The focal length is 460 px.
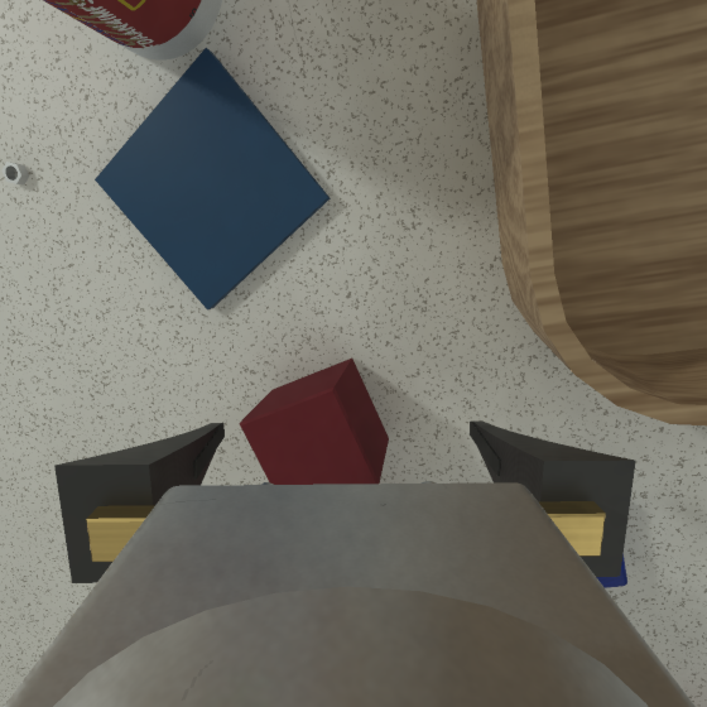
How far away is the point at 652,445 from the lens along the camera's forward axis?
0.722ft

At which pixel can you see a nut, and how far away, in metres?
(10, 176), 0.236 metres

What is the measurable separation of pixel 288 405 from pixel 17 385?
18.6 centimetres

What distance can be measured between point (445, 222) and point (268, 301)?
0.09m

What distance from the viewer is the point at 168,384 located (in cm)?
25.5

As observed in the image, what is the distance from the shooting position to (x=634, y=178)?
190 mm

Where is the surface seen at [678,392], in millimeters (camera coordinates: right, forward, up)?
(112, 160, -13)

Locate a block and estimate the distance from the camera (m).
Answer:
[318,431], 0.195 m

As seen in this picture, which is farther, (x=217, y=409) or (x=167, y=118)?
(x=217, y=409)

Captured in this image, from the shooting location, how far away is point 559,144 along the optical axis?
191mm

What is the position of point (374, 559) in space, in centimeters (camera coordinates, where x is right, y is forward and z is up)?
(0.3, 7.1, -3.2)

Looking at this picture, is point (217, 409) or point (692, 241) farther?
point (217, 409)

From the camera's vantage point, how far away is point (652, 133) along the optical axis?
0.18m

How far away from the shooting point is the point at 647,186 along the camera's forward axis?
0.19 m

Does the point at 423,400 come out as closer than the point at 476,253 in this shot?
No

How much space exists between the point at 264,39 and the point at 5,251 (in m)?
0.18

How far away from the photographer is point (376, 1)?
192 mm

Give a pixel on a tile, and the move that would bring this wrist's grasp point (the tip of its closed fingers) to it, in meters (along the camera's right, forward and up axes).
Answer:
(211, 182), offset (-0.064, 0.055, 0.106)

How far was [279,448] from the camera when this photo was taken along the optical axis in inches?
7.89

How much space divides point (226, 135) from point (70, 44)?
0.289ft
